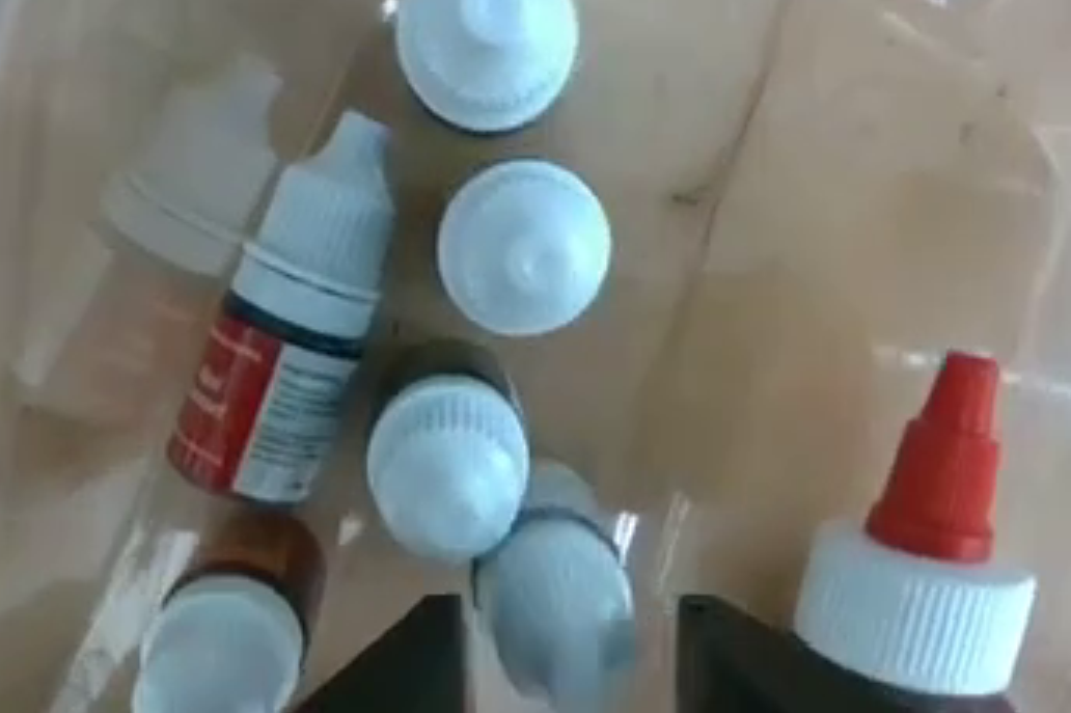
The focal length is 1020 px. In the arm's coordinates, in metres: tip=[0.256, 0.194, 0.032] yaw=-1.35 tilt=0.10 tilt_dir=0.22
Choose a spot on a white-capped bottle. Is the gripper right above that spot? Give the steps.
White-capped bottle: pixel (558, 590)
Where the gripper would land: (592, 648)
Error right in the image ≈ -0.004 m
Error up in the image ≈ 0.006 m
Image right, in the arm's axes = (cos(yaw), sin(yaw)) = (cos(-1.35), sin(-1.35)) = (0.219, -0.976)
Image up, in the arm's axes = (-sin(yaw), cos(yaw)) = (0.976, 0.219)
Move = error right × image right + error up × image up = -0.004 × (0.219, -0.976) + 0.006 × (0.976, 0.219) = (0.005, 0.005) m
New position = tip + move = (0.256, 0.194) + (0.005, 0.005) = (0.261, 0.199) m
Distance to move = √(0.005² + 0.005²) = 0.007 m
Lined up (within 0.02 m)? 0.007 < 0.02, so yes
